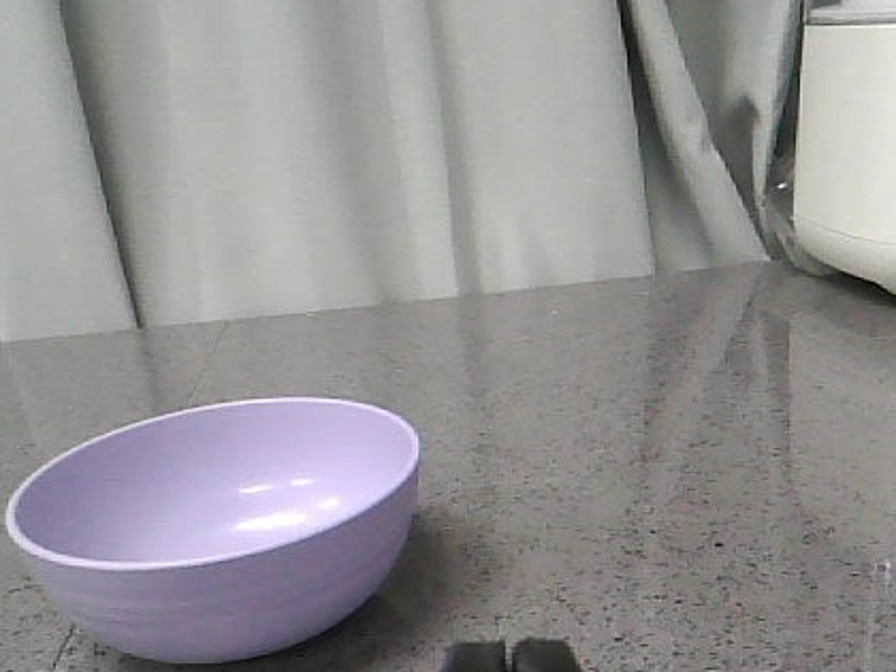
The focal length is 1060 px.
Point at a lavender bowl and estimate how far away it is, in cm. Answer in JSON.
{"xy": [205, 532], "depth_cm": 40.2}
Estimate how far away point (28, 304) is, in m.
0.755
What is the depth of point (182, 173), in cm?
74.9
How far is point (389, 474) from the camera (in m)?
0.386
